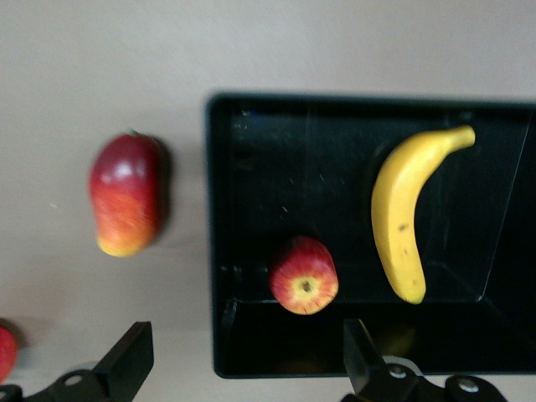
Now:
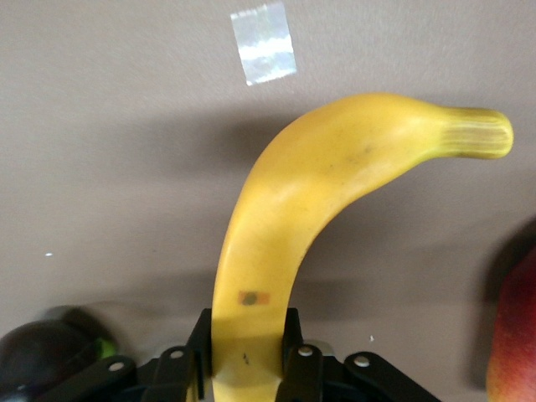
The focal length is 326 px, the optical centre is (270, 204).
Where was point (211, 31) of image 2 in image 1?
out of view
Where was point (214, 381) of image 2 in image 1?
out of view
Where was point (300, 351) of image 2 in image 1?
on the gripper
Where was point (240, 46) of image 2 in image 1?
out of view
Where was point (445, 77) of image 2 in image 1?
[61, 55]
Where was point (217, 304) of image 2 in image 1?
out of view
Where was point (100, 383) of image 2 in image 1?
on the gripper
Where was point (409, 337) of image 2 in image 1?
[73, 204]
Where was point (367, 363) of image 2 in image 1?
on the gripper
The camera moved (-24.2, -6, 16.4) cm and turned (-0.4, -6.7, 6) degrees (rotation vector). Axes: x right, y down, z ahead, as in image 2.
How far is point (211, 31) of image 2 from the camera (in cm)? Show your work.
In image 1: out of view, so can't triangulate
Depth: about 14.0 cm
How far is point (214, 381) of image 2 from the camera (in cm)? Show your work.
In image 1: out of view, so can't triangulate
Depth: about 13.4 cm
